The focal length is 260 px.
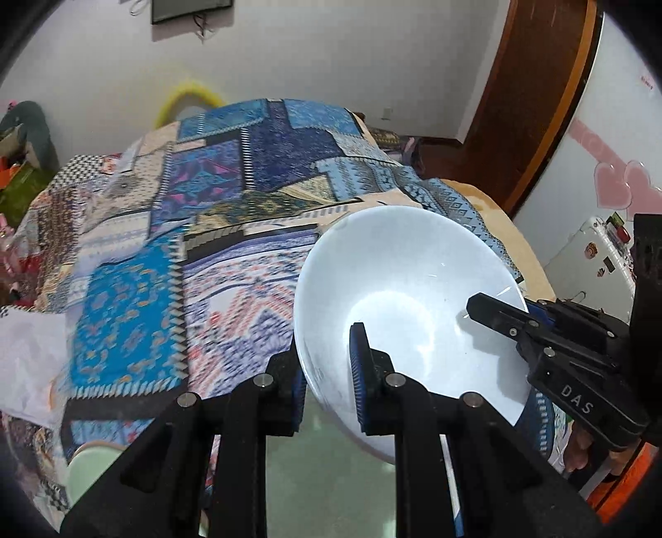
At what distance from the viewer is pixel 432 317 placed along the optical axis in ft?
0.536

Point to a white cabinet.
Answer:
[591,265]

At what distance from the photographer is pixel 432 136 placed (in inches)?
72.93

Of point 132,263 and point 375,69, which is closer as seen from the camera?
point 132,263

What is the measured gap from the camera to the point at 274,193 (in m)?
0.426

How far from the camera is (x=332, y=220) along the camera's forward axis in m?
0.310

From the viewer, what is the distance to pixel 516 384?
11.3 centimetres

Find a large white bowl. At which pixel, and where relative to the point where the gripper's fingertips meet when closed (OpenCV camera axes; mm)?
(405, 298), offset (51, -14, 37)

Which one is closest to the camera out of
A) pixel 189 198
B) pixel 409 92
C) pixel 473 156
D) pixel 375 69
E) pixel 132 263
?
pixel 132 263

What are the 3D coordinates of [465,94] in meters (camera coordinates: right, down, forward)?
(1.114, -1.447, 1.528)

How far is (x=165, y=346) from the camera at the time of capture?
0.689 feet

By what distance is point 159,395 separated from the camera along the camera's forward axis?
0.179m

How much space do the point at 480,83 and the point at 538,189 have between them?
125.5cm

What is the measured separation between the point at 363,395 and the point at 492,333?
12.2 cm

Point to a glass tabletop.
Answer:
(331, 476)

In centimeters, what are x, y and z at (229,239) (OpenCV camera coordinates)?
(-12.0, -3.4, 28.1)

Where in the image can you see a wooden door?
[529, 103]

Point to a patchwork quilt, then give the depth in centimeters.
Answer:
[215,231], 28.6 centimeters

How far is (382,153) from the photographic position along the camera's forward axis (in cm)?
56.5

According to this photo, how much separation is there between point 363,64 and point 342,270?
1606mm

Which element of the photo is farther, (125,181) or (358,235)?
(125,181)

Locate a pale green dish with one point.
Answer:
(89, 467)
